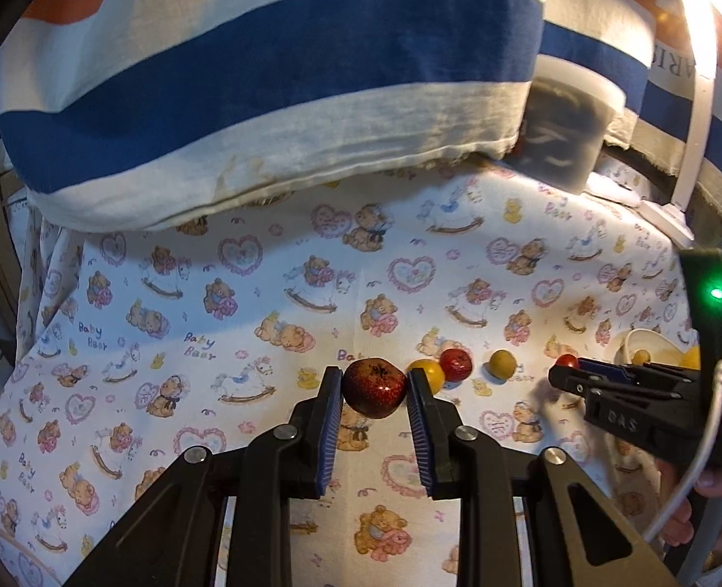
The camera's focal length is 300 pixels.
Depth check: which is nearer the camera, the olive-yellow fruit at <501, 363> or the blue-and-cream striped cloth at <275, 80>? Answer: blue-and-cream striped cloth
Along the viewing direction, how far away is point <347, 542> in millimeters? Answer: 117
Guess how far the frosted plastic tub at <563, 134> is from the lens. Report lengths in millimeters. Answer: 170
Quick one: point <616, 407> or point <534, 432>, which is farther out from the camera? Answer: point <534, 432>
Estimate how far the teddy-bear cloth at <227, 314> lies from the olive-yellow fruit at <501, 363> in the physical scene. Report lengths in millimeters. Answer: 225
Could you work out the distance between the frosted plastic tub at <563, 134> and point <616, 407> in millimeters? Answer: 197
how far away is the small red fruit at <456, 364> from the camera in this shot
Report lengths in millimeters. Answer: 205
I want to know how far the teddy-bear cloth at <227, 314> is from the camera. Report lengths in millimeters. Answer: 230
